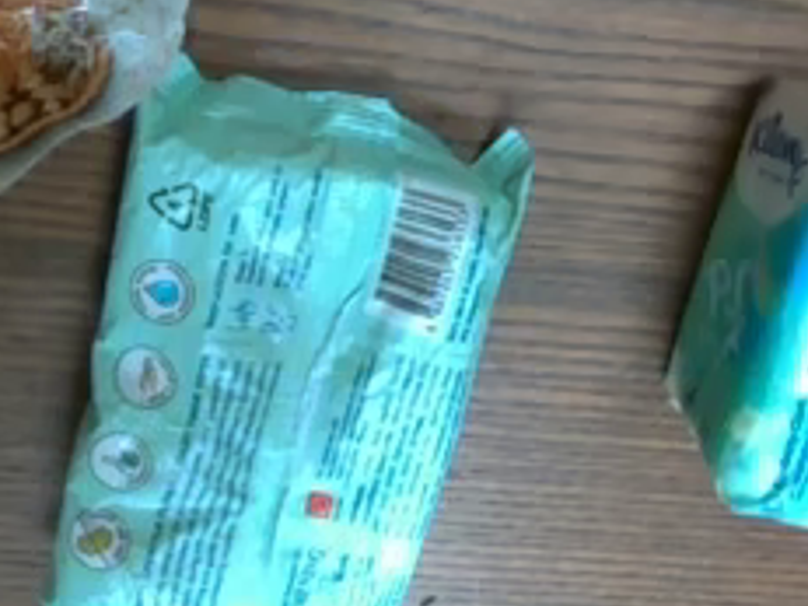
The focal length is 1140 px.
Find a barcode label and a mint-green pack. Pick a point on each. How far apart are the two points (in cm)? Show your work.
Barcode label: pixel (438, 218), depth ≈ 21.8 cm
Mint-green pack: pixel (316, 236), depth ≈ 21.7 cm
Difference across the image ≈ 2.4 cm
Depth difference = 21.8 - 21.7 = 0.1 cm
Straight-line distance = sqrt(difference across the image^2 + depth difference^2) = sqrt(2.4^2 + 0.1^2) = 2.4 cm
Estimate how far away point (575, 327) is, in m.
0.249
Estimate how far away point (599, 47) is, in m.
0.230
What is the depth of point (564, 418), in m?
0.256
